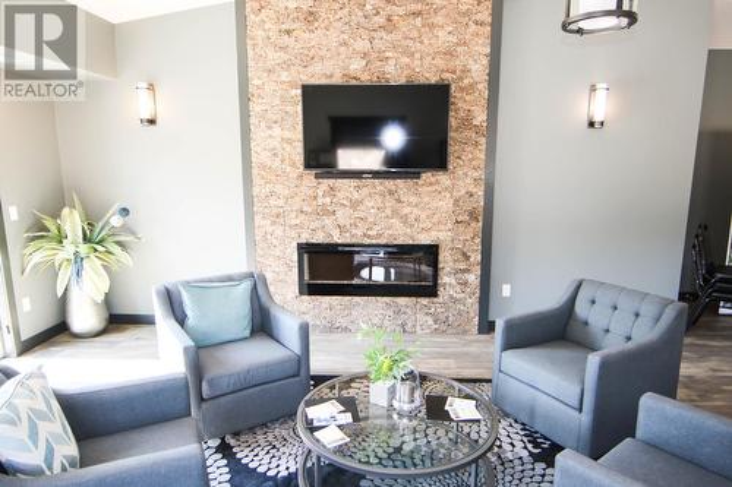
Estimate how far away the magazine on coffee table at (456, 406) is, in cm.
230.3
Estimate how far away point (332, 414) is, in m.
2.266
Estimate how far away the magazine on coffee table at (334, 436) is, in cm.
207.0
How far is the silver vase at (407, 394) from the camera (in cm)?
228.1
